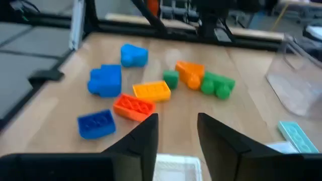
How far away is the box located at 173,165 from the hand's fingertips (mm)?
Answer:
119 mm
